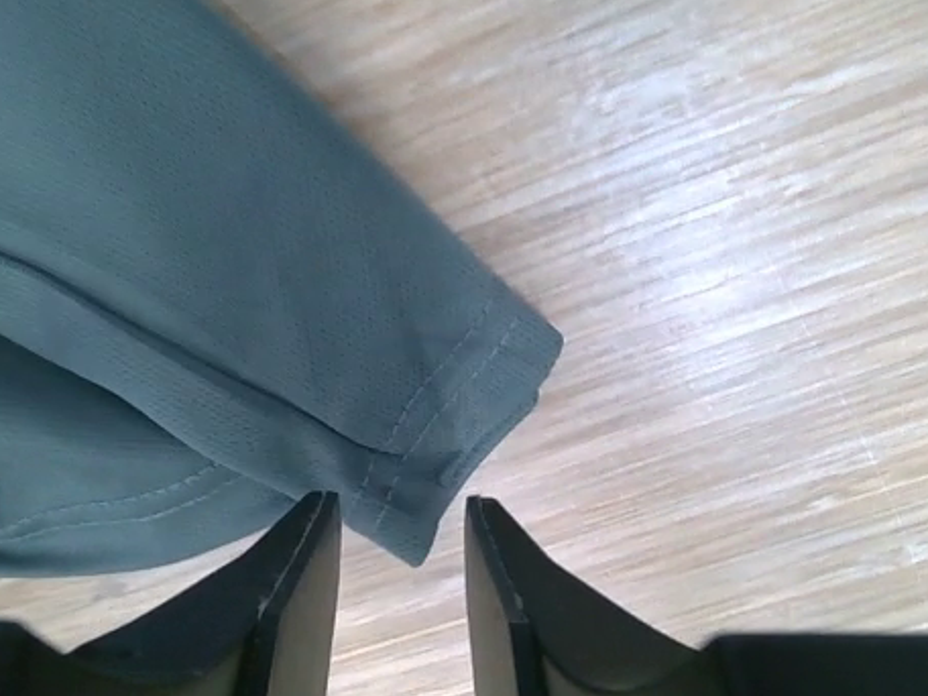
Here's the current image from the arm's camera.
From the wrist camera, does the cloth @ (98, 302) show up left or right of the gripper?
Answer:
left
The cloth: still ahead of the fingertips after they advance 2 centimetres in the direction they face? True or false?
Answer:
true
